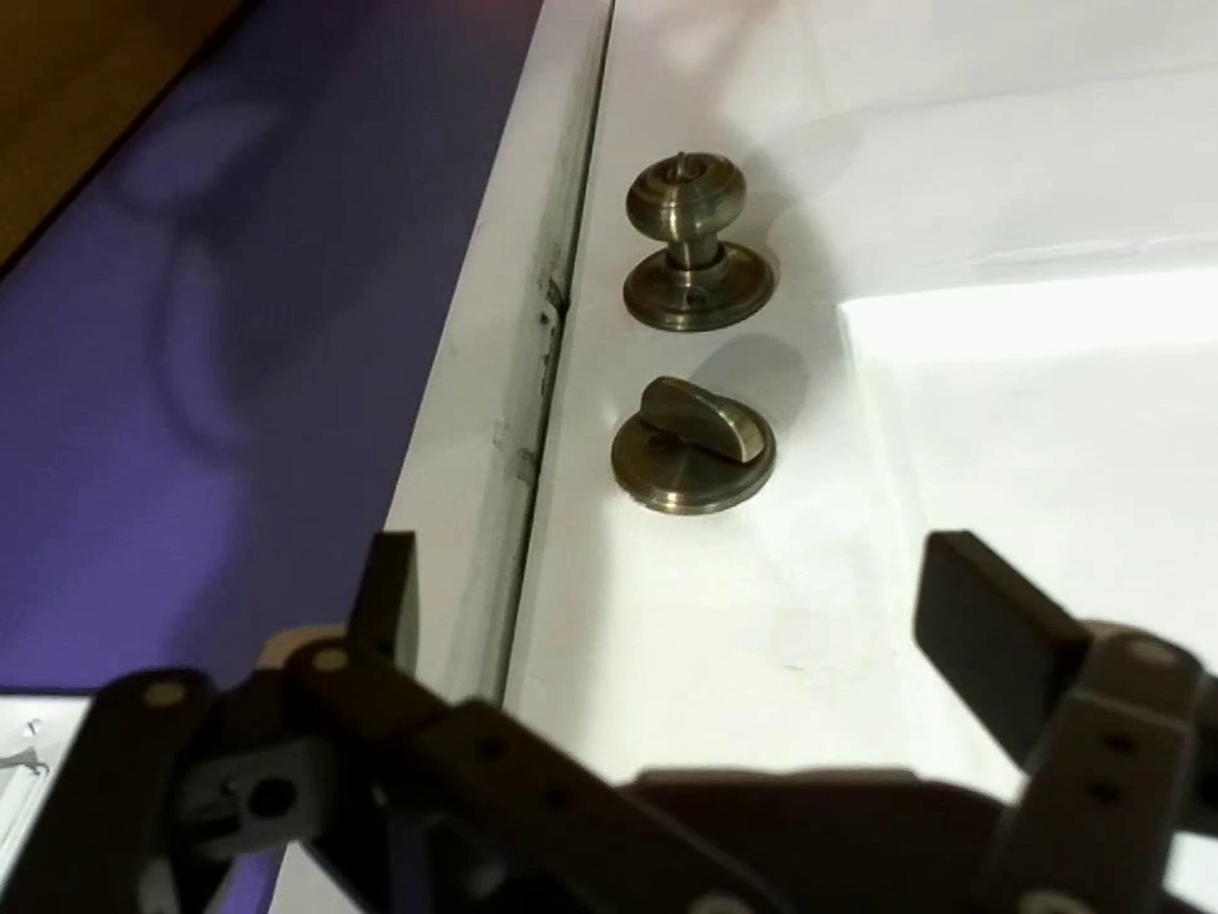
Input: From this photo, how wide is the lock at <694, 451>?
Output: Approx. 0.060 meters.
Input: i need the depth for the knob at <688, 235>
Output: Approx. 0.399 meters.
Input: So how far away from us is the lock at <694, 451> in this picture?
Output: Approx. 0.350 meters.
